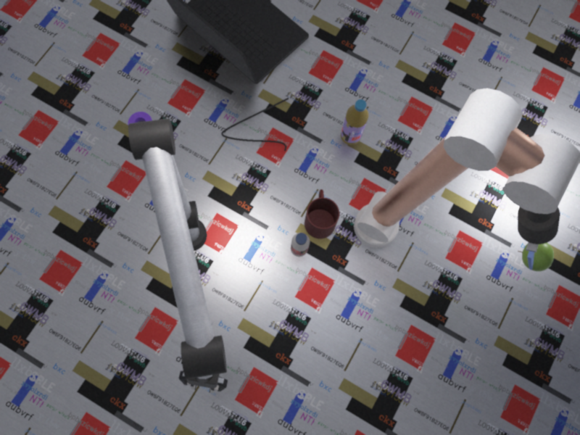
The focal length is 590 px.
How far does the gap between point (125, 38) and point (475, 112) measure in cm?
123.4

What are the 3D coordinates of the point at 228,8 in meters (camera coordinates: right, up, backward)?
(-0.191, 0.653, -1.842)

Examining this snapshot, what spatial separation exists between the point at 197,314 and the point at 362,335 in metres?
0.640

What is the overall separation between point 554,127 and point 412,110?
432 mm

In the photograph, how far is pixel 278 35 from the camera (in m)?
1.821

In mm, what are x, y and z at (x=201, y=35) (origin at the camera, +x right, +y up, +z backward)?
(-272, 556, -1808)

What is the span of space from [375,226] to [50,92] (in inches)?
40.78

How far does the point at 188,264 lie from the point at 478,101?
57.3 cm

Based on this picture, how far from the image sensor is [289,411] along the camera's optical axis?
1.511 metres

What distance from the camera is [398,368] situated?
5.095 ft

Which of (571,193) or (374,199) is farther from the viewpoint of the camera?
(571,193)

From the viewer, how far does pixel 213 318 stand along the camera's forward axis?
1572 mm

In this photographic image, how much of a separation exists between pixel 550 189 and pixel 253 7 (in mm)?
1207

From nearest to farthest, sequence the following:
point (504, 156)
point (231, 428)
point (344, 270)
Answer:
point (504, 156) < point (231, 428) < point (344, 270)

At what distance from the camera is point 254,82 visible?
1773mm

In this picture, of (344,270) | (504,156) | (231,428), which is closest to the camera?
(504,156)

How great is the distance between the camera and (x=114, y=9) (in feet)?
6.037

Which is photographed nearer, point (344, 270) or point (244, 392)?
point (244, 392)

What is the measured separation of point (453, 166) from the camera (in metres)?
1.070

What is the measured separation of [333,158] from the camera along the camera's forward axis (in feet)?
5.648

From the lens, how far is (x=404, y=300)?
1607 mm

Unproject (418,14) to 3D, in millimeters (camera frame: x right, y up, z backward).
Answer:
(409, 645, -1878)

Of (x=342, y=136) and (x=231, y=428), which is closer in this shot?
(x=231, y=428)
